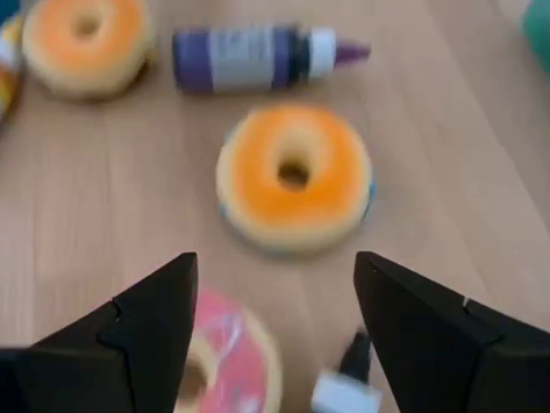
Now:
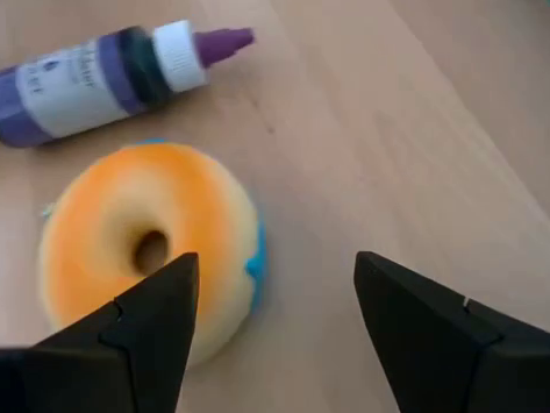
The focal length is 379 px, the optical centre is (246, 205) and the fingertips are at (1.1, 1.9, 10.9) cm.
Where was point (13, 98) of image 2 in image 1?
[201, 55]
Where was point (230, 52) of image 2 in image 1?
[354, 61]
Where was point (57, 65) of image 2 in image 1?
[237, 41]
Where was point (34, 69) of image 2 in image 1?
[220, 39]
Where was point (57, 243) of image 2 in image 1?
[240, 157]
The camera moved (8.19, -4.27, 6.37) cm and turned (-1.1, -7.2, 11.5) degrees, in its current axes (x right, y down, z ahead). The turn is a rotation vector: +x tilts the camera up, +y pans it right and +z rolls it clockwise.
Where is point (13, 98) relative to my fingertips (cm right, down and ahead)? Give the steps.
Same point in image 1: (201, 55)
Lens distortion: small
Without the rotation = (201, 55) rotated by (1.1, 7.2, -11.5) degrees = (219, 56)
Shift in x = 219 - 13 = 206 px
Pixels from centre = 219 - 246 = -27 px
Depth = (focal length · move right - pixels from centre · move ahead) / shift = (379 · 8.19 - (-27) · 6.37) / 206 = (3104.01 - (-171.99)) / 206 = 3276 / 206 = 15.9 cm
Right of the camera = (x - centre x) · depth / focal length = (13 - 246) · 15.9 / 379 = -9.8 cm
Down from the camera = (y - centre y) · depth / focal length = (98 - 205) · 15.9 / 379 = -4.5 cm
From the fingertips = (right, down, depth) - fingertips = (-9.8, -4.5, 15.9) - (1.1, 1.9, 10.9) = (-10.9, -6.4, 5.0) cm
Between the fingers? no
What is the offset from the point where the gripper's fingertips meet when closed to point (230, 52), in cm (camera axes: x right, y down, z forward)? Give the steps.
Same point in image 1: (354, 61)
Lens distortion: small
Without the rotation = (354, 61) rotated by (1.1, 7.2, -11.5) degrees = (375, 22)
Shift in x = 375 - 230 = 145 px
Pixels from centre = 375 - 246 = 129 px
Depth = (focal length · move right - pixels from centre · move ahead) / shift = (379 · 8.19 - 129 · 6.37) / 145 = (3104.01 - 821.73) / 145 = 2282.28 / 145 = 15.7 cm
Right of the camera = (x - centre x) · depth / focal length = (230 - 246) · 15.7 / 379 = -0.7 cm
Down from the camera = (y - centre y) · depth / focal length = (52 - 205) · 15.7 / 379 = -6.3 cm
From the fingertips = (right, down, depth) - fingertips = (-0.7, -6.3, 15.7) - (1.1, 1.9, 10.9) = (-1.8, -8.2, 4.8) cm
Between the fingers? no
